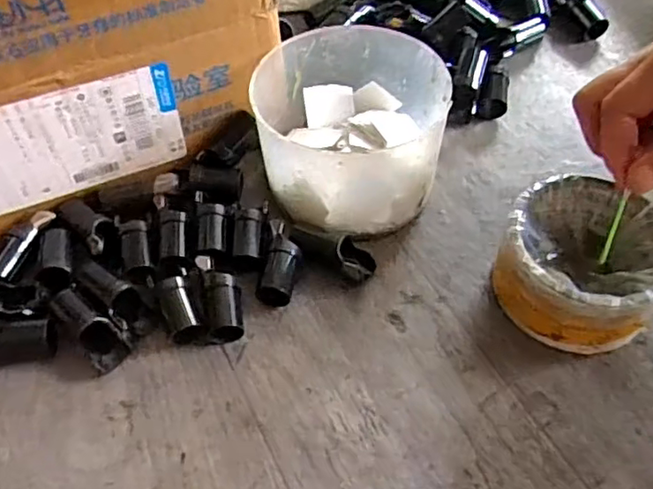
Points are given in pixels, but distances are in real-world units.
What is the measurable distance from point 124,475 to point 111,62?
0.216m

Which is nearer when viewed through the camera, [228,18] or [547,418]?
[547,418]

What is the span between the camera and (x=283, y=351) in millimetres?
342

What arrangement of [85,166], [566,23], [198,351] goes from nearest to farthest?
[198,351]
[85,166]
[566,23]

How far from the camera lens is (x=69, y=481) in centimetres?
30.3

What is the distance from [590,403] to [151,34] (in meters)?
0.301

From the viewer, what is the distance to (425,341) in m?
0.342

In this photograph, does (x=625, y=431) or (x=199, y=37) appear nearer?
(x=625, y=431)

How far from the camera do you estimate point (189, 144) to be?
403mm

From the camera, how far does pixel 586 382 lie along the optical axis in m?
0.325

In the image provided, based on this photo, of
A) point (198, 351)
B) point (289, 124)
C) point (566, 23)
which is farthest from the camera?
point (566, 23)

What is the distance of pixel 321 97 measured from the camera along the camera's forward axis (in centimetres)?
41.9

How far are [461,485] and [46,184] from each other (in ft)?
0.955

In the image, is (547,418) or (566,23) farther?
(566,23)

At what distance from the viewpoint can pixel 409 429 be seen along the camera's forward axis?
0.314 metres

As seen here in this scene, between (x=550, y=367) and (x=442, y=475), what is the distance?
84 millimetres

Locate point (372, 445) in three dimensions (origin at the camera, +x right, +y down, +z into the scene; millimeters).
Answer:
(23, 100, 309)

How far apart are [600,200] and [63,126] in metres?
0.306

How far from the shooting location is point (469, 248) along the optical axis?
0.379 meters

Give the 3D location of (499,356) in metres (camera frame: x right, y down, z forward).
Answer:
(0.094, 0.061, 0.337)

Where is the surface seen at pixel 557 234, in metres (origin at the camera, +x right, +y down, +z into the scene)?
(0.129, -0.005, 0.348)

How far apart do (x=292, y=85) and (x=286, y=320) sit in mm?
158

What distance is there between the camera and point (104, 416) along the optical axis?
1.062 ft
